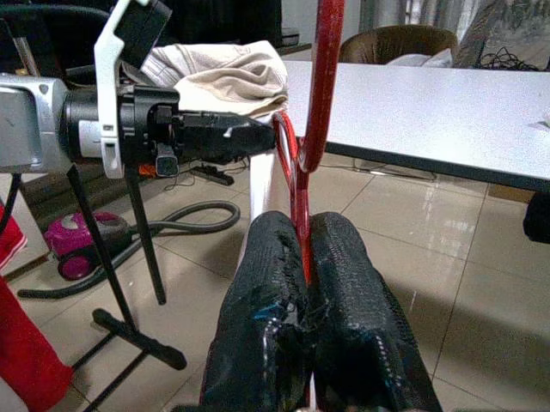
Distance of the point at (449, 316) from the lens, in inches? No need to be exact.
40
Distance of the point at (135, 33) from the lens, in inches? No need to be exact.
8
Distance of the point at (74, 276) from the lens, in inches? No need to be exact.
50
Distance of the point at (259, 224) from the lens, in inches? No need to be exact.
3
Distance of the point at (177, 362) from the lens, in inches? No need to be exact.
37
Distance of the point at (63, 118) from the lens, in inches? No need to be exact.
9
